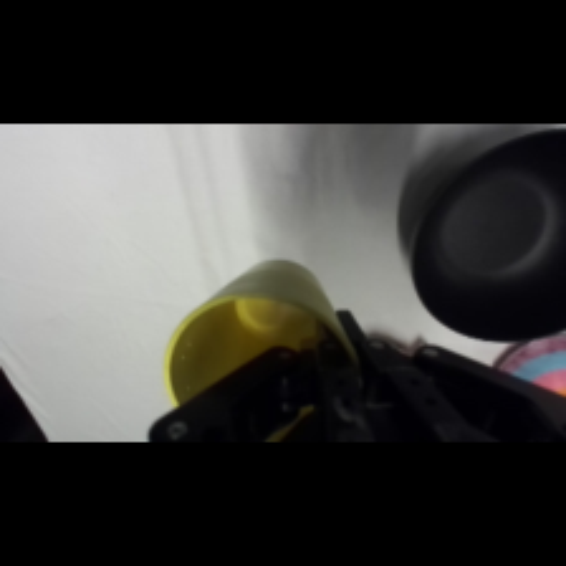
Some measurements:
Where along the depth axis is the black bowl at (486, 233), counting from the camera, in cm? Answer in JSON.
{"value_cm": 29.5}

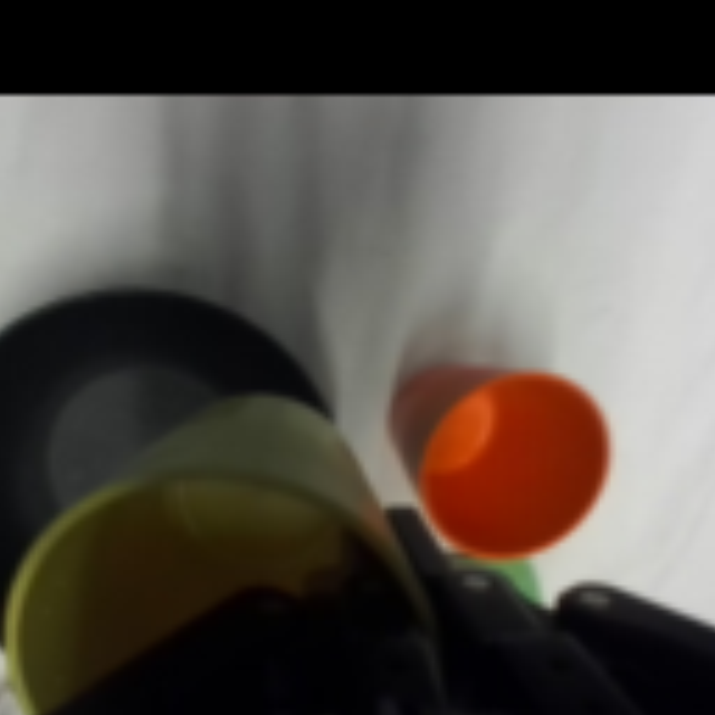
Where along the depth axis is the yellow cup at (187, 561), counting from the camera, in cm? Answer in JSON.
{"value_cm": 17.5}

